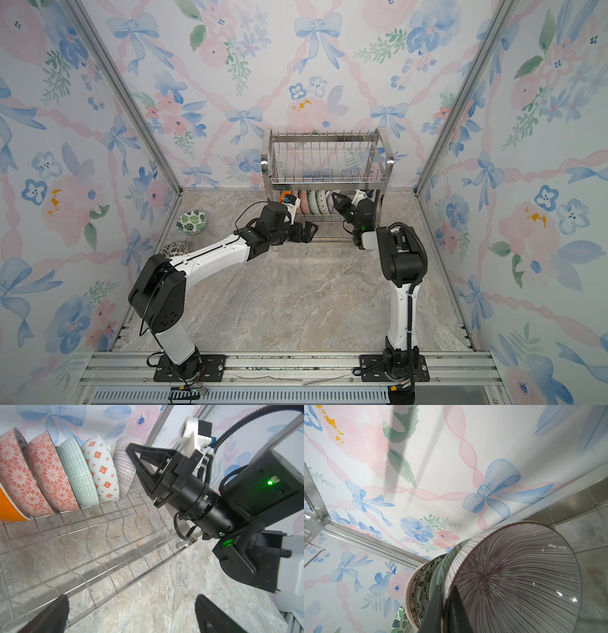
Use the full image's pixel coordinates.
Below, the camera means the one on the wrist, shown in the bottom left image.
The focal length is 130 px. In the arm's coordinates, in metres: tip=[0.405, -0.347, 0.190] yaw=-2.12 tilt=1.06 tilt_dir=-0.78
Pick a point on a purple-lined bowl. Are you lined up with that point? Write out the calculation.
Purple-lined bowl: pixel (124, 464)
Spot straight below the gripper: (94, 607)
Offset right in the picture ≈ 0.000 m
Offset up in the picture ≈ 0.195 m
Picture right, in the arm's axes = (cos(yaw), sin(yaw)) = (cos(-2.12), sin(-2.12)) = (-0.522, -0.853)
Picture up, in the arm's axes = (-sin(yaw), cos(yaw)) = (0.853, -0.522)
Move = offset right * picture right + offset up * picture up = 0.000 * (-0.522, -0.853) + 0.195 * (0.853, -0.522) = (0.166, -0.102) m
Target = tip + move = (0.405, -0.347) + (0.166, -0.102) = (0.571, -0.449) m
Distance to move = sqrt(0.166^2 + (-0.102)^2) = 0.195 m
Lined up (within 0.02 m)? 0.195 >= 0.02, so no
